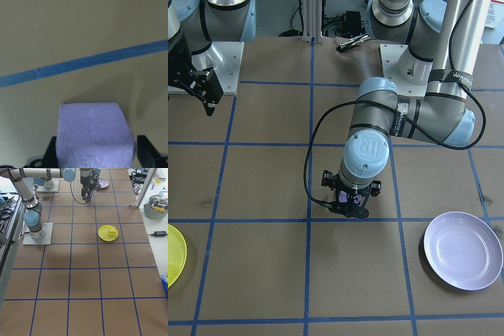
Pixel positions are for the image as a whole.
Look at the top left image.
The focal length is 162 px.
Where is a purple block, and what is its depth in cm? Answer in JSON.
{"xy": [94, 131], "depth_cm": 12.3}
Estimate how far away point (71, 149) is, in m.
0.11
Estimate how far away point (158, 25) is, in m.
0.14
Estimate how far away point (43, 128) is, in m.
0.17
